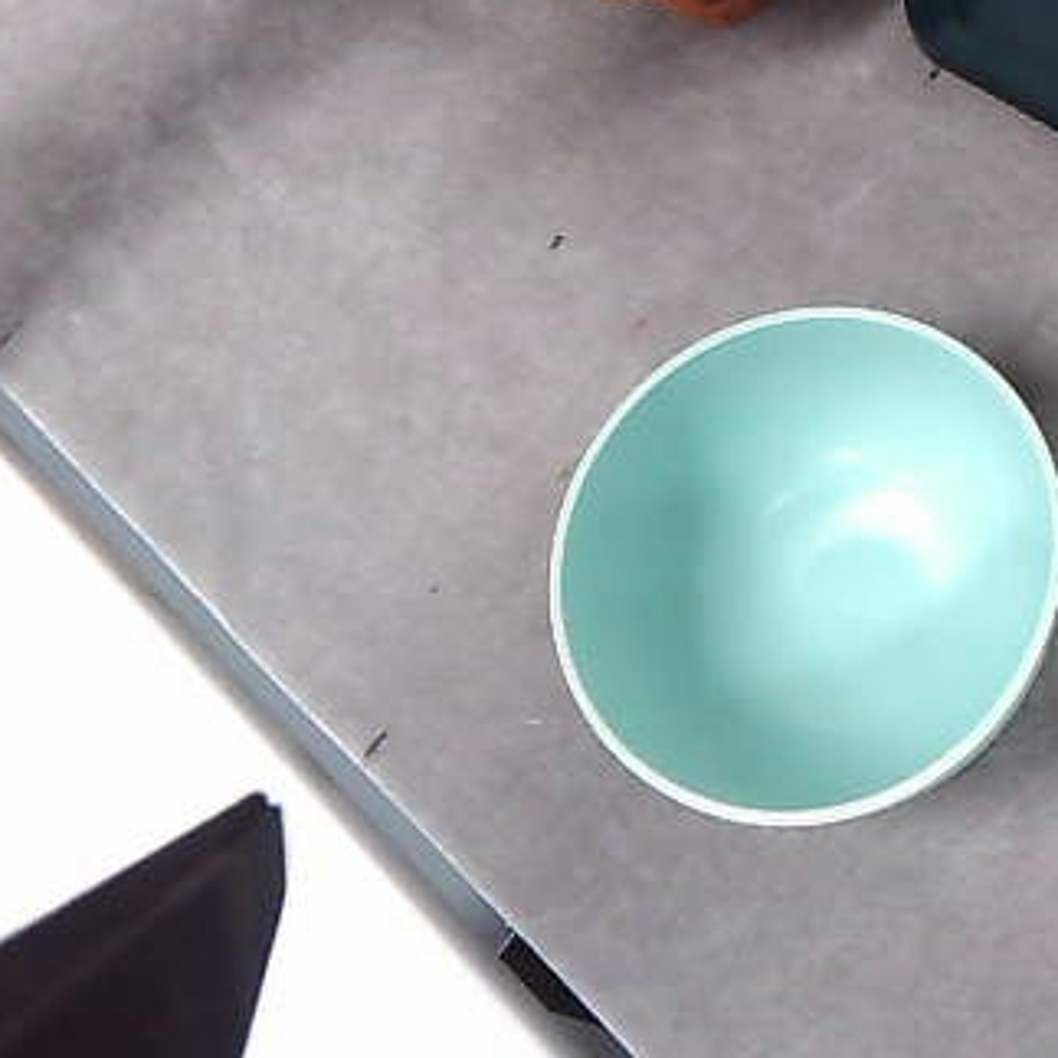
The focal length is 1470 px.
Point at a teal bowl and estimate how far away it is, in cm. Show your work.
Position in the image: (807, 558)
Edges: (807, 309), (807, 827)
Size in the image = 827 - 309 = 518 px
Actual size ~ 12.0 cm
Depth = focal length * actual size / size in the image = 1470 * 12.0 / 518 = 34.1 cm
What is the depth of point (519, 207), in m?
0.46
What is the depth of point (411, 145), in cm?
47.9
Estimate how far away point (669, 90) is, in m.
0.45
